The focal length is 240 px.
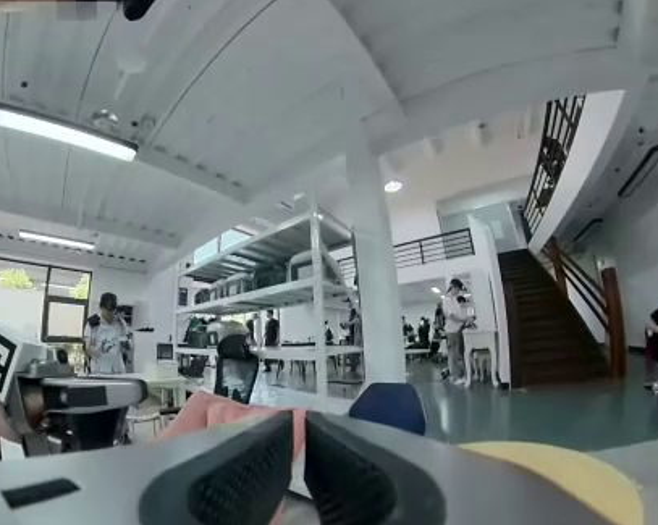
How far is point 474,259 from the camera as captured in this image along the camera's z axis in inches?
257.86

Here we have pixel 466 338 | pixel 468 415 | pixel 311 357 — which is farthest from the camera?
pixel 466 338

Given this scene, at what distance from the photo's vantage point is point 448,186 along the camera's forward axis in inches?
288.16

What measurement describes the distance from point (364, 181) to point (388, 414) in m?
1.641

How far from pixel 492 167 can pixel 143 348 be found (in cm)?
1022.1

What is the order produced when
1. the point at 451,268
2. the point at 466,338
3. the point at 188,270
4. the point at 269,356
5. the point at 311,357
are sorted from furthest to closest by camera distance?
the point at 451,268 > the point at 466,338 > the point at 188,270 > the point at 269,356 > the point at 311,357

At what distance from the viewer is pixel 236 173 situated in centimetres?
255.6

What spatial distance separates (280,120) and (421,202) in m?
6.766

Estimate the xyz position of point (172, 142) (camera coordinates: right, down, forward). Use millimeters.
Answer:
(-1433, -1175, 1934)

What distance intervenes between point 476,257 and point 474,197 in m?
2.256

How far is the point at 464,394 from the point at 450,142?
7072 millimetres

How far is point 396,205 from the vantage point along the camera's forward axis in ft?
26.708

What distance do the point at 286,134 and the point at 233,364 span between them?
2012 millimetres

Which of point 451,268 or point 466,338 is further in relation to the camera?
point 451,268

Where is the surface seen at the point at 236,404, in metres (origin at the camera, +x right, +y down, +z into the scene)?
(-0.372, 0.583, 0.849)

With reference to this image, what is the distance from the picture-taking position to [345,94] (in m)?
1.782

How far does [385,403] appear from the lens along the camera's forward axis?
124.6cm

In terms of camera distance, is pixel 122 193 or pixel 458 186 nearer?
pixel 122 193

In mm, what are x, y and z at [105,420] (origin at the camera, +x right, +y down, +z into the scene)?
(-244, 171, 168)

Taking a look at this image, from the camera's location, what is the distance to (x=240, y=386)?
1.327m

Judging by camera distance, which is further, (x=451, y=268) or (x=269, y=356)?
(x=451, y=268)

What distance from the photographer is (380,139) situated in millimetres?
1989

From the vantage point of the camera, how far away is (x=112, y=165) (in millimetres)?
1933
